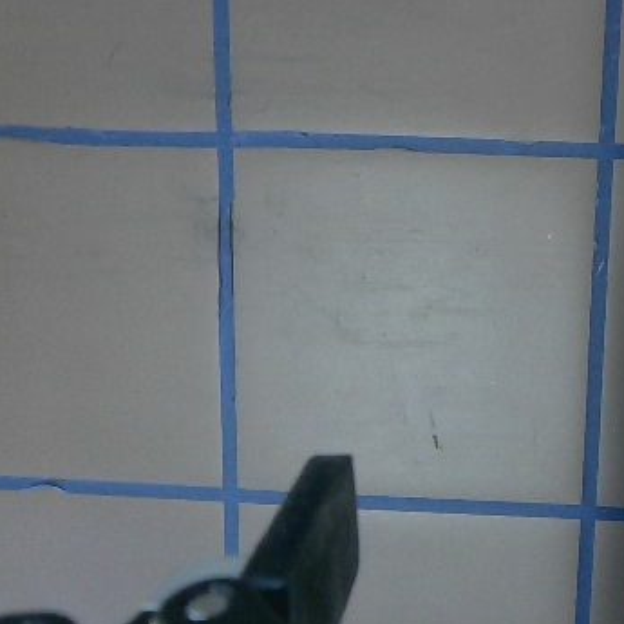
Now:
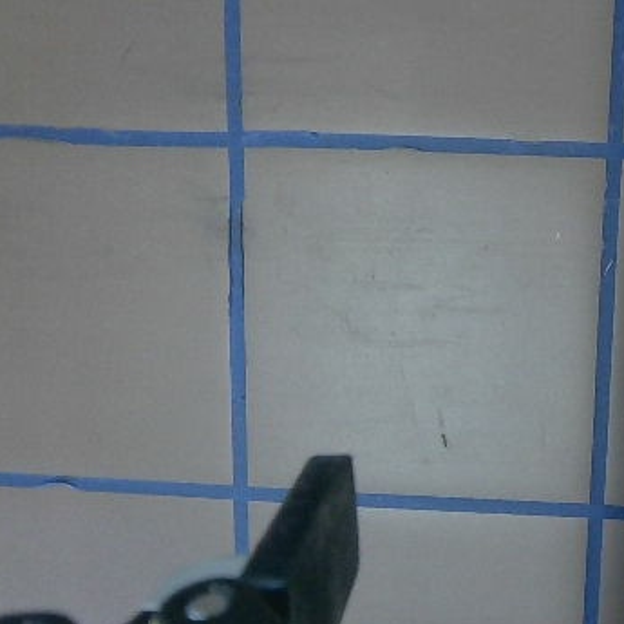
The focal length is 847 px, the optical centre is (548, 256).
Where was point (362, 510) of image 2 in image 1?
[359, 511]
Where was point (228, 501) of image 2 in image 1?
[219, 503]
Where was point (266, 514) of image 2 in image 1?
[263, 515]
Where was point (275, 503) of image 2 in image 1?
[267, 505]
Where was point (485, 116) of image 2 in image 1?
[476, 116]
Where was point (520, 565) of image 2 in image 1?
[511, 566]
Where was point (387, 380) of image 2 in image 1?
[378, 382]
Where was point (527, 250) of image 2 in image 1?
[518, 251]
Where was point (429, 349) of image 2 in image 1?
[420, 351]
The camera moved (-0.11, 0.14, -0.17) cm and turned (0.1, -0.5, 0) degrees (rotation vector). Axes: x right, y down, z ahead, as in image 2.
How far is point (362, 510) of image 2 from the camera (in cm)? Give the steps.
Match in image 1: (359, 511)
Lens distortion: small
With the camera's turn undone = (359, 511) rotated by (-0.1, 0.5, 0) degrees = (367, 512)
Shift in x = 367 − 362 = 5 px, too small to triangulate
Estimated depth ≈ 55.7 cm
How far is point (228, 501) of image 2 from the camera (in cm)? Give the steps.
Match in image 1: (219, 503)
Lens distortion: small
With the camera's turn undone = (219, 503) rotated by (-0.1, 0.5, 0) degrees = (227, 504)
Shift in y = 504 − 501 = 3 px, too small to triangulate
Estimated depth ≈ 56.0 cm
